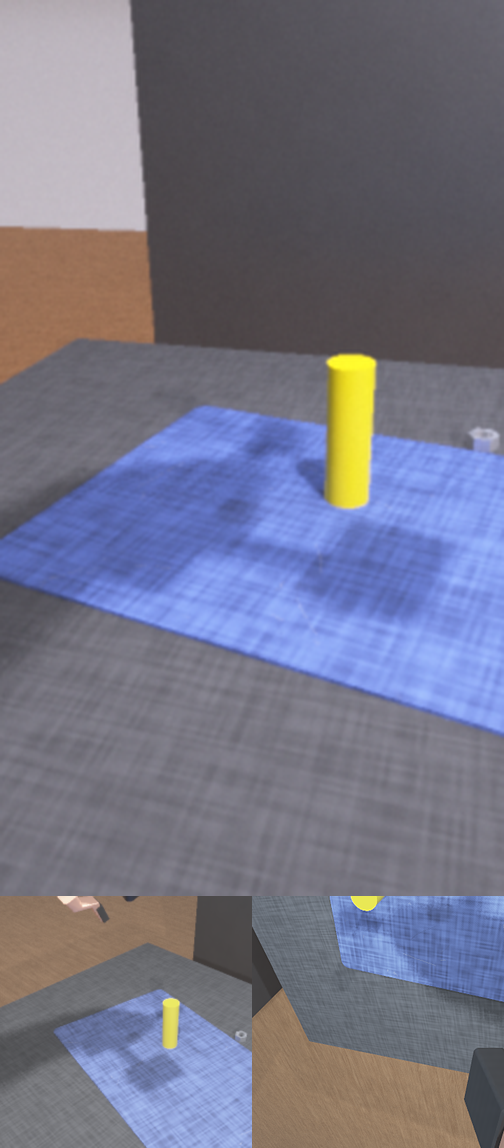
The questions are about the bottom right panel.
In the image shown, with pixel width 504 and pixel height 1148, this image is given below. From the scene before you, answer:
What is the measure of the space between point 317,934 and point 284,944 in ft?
0.246

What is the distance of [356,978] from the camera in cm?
53.0

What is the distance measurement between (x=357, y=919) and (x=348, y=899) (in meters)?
0.028

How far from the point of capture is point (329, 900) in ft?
1.479

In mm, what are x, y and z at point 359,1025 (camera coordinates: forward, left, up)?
(608, 32, -6)

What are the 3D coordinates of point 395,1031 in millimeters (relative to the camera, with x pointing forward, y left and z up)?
(576, -28, -15)

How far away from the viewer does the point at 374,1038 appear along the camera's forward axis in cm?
61.5

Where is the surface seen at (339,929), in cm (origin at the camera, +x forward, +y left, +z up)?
(47.4, 5.3, 12.8)

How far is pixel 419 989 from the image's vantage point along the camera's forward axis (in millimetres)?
488

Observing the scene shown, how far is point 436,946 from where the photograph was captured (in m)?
0.425

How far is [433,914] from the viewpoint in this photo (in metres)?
0.397

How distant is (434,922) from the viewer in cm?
40.3

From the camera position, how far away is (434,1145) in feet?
7.009

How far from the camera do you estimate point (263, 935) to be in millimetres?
557
